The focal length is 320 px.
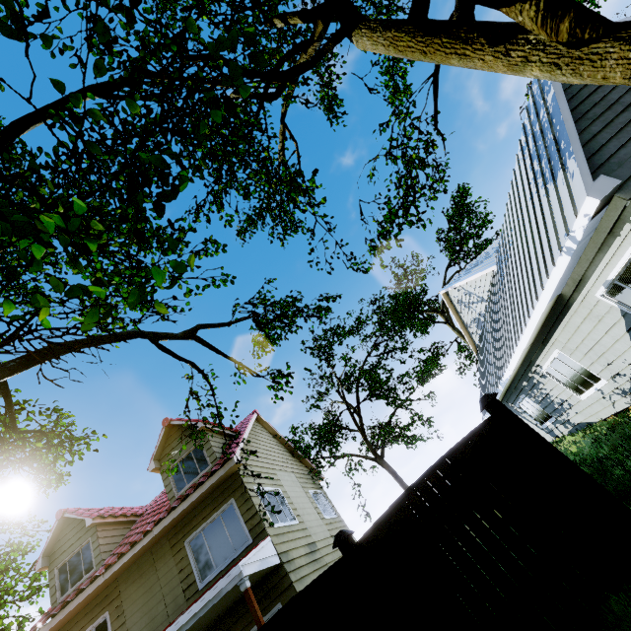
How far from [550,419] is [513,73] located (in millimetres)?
13722

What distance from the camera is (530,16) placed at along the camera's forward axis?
349 centimetres

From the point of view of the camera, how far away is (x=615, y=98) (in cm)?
612

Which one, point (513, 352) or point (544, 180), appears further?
point (513, 352)

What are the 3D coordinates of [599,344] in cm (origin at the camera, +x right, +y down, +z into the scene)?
(706, 72, 783)

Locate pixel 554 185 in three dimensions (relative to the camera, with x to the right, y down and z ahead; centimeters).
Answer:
(482, -261, 636)

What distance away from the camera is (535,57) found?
3.74 meters

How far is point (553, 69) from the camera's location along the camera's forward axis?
146 inches

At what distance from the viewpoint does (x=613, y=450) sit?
278 inches

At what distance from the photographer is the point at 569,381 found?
1010cm

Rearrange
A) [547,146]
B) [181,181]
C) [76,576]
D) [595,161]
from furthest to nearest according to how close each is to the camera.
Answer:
[76,576], [547,146], [595,161], [181,181]

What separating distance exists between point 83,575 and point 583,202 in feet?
55.8

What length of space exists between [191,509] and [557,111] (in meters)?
14.1

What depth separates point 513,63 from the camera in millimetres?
3957

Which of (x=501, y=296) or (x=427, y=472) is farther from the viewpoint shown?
(x=501, y=296)

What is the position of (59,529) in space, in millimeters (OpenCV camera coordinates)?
(-9408, 7885, 11602)

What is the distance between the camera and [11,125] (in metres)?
6.94

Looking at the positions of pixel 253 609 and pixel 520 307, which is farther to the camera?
pixel 520 307

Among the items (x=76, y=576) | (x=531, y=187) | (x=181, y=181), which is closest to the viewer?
(x=181, y=181)

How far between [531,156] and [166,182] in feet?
30.1

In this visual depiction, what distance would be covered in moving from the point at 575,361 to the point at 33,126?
15.1m

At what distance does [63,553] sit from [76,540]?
0.57m

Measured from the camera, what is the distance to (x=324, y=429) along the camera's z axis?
2091 centimetres
